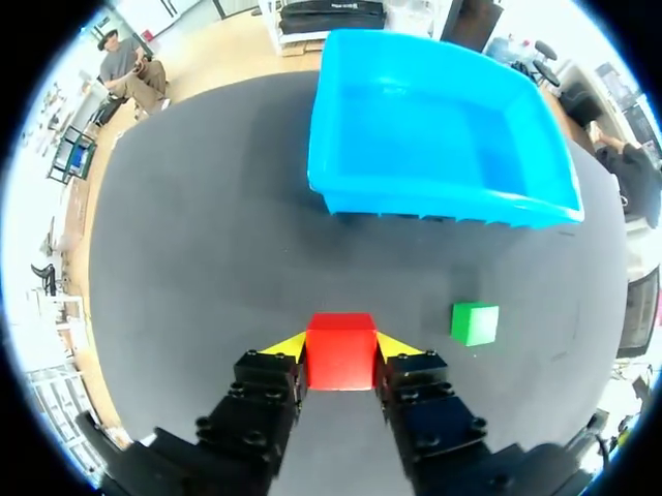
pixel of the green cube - (474, 322)
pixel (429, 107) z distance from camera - 17.3 cm
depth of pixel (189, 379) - 15.6 cm
